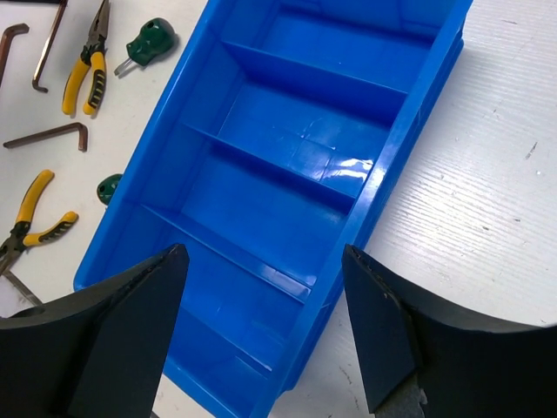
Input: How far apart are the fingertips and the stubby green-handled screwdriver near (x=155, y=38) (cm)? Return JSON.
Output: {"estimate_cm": 34.7}
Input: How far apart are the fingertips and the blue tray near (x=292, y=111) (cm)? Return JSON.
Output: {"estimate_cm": 21.5}
